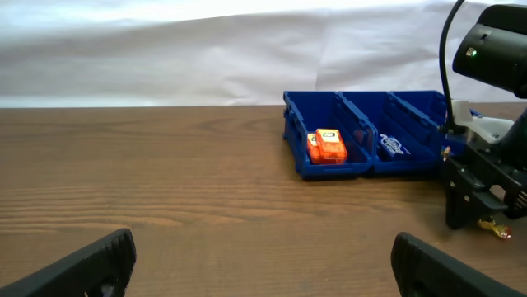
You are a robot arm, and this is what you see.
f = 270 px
Exercise: find the lateral displacement from the fingertips to the dark wrapper at (394, 146). Report lengths in cm. Answer: 18.8 centimetres right.
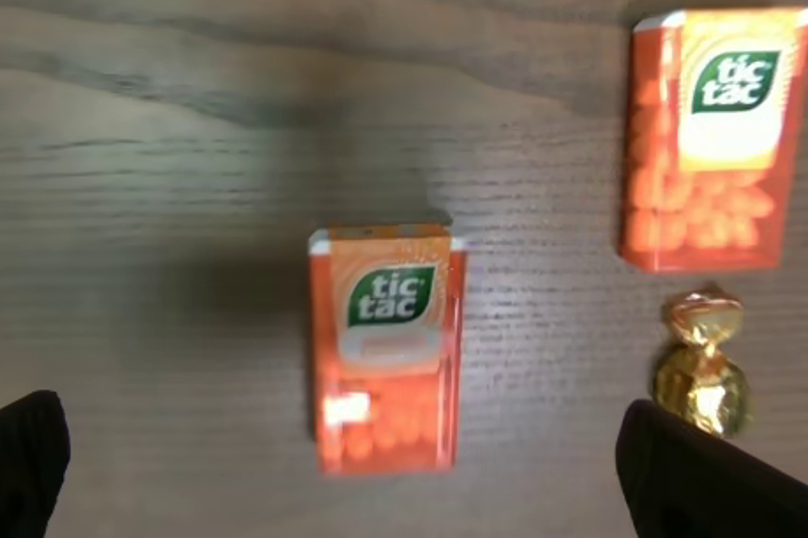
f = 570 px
Exercise: find the lateral displacement from the fingertips to the orange box at (383, 350). Report lengths in cm. Answer: 1.0 centimetres right.
